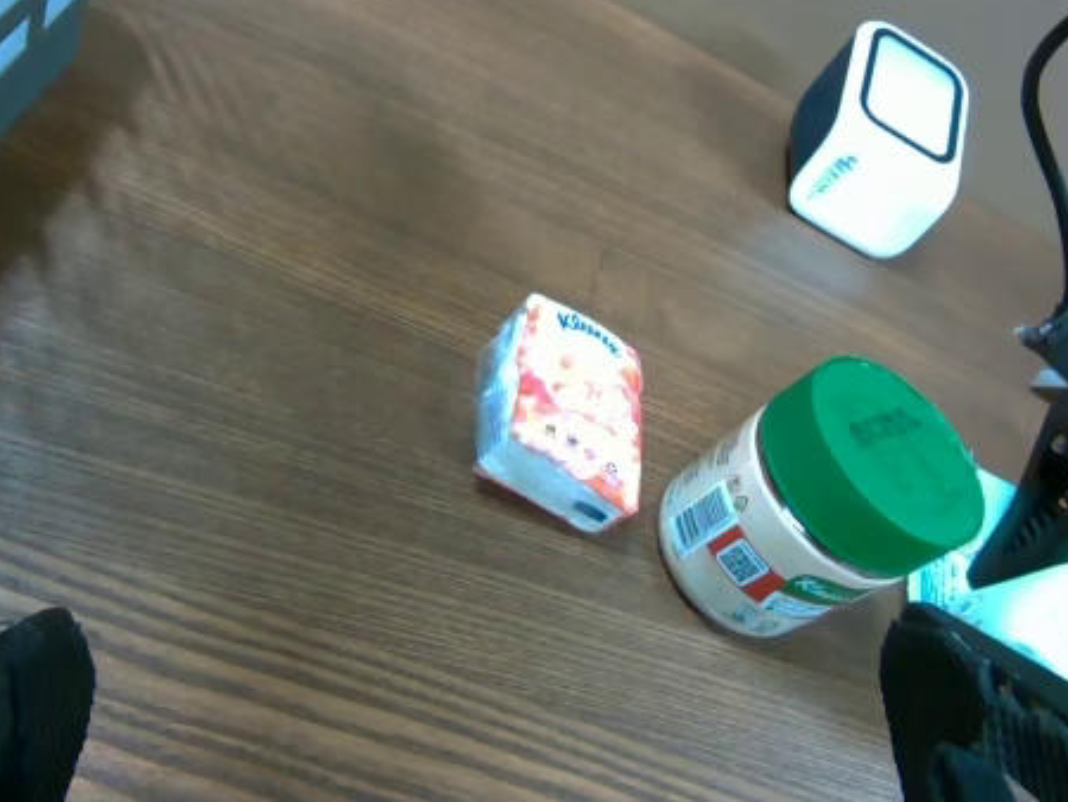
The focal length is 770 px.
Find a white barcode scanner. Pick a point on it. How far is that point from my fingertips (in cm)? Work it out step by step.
Where the fingertips would meet: at (482, 648), depth: about 9.5 cm
White barcode scanner: at (881, 115), depth: about 45.2 cm
Forward = object depth - fingertip depth = 45.2 - 9.5 = 35.7 cm
Right of the fingertips: about 23.2 cm
Down from the fingertips: about -18.8 cm
Straight-line distance = sqrt(forward^2 + right^2 + down^2) = sqrt(35.7^2 + 23.2^2 + (-18.8)^2) = 46.5 cm
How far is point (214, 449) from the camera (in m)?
0.23
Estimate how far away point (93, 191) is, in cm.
26.7
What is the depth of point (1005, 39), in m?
0.54
